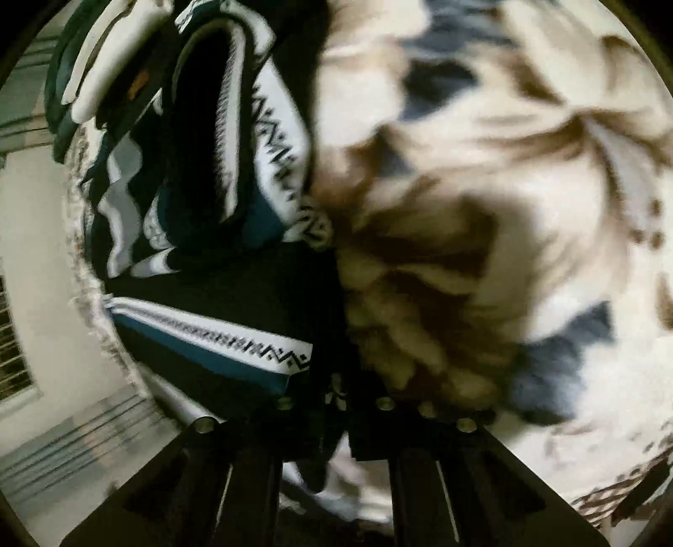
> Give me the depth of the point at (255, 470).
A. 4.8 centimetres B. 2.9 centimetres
A
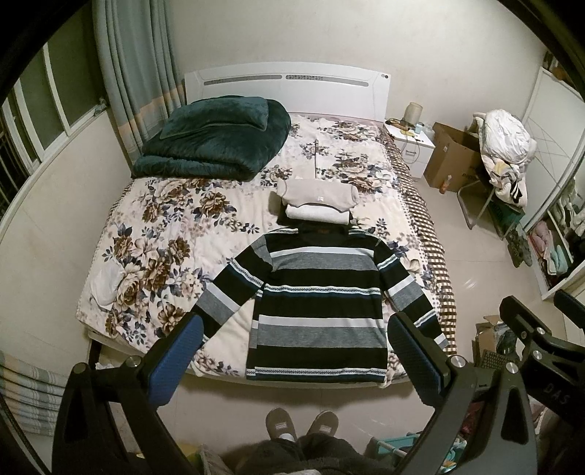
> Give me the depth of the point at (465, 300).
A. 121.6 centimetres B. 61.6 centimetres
A
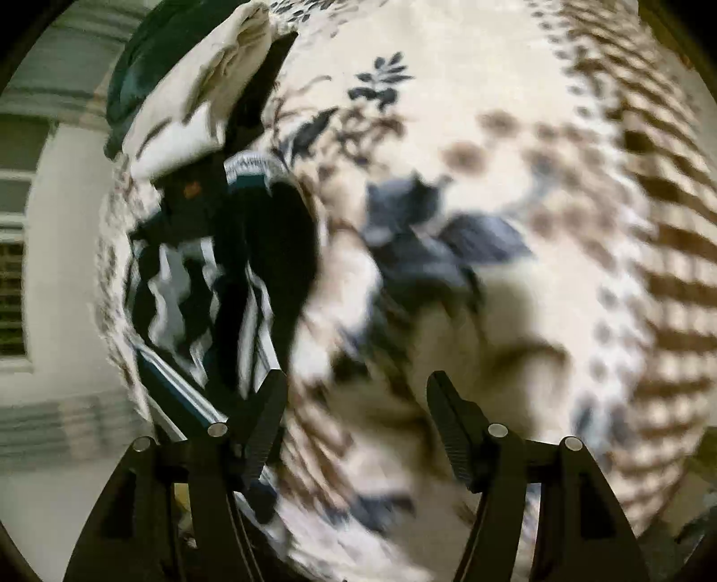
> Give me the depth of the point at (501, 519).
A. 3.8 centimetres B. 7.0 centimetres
A
